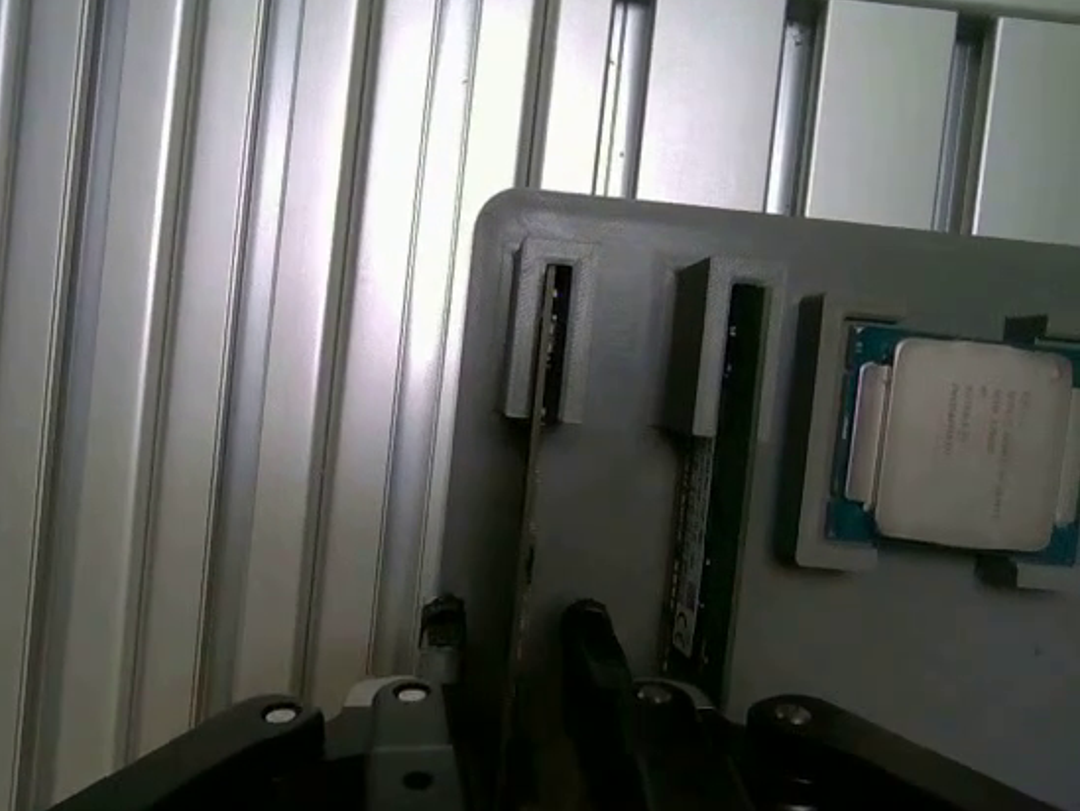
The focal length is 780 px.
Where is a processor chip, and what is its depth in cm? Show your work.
Location: (957, 441)
Edges: (958, 545), (986, 343)
Size in pixels = sqrt((986 - 958)**2 + (545 - 343)**2) = 204 px
Real size ~ 4.2 cm
Depth = focal length * real size / size in pixels = 780 * 4.2 / 204 = 16.1 cm
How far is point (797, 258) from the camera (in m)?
0.171
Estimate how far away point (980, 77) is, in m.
0.179
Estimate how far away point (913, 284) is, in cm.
17.0
